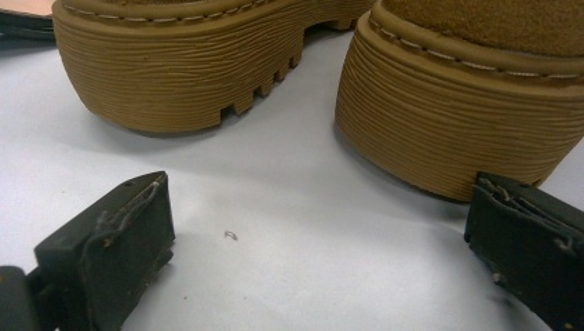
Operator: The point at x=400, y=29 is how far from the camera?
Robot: The camera is 9.2 centimeters from the point at x=400, y=29.
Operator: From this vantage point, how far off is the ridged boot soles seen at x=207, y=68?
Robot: Somewhere near 11.1 centimeters.
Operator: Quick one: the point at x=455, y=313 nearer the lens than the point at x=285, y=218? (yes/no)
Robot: Yes.
